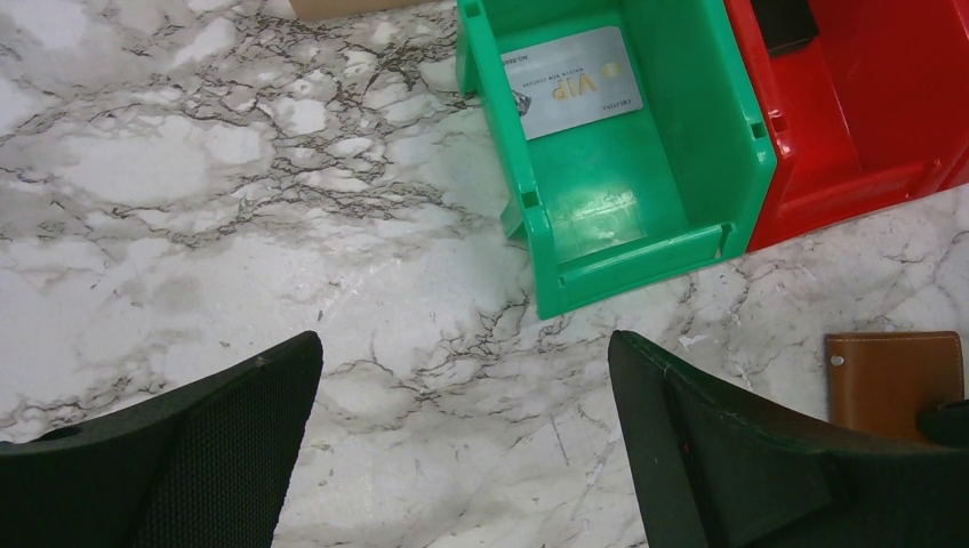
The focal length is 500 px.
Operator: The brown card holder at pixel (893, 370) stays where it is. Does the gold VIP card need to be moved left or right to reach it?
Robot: right
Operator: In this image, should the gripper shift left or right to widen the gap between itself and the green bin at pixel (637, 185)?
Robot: left
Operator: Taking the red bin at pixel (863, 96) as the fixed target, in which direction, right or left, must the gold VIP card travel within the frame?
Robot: right
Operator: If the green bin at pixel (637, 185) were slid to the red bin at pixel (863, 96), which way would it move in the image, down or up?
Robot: up
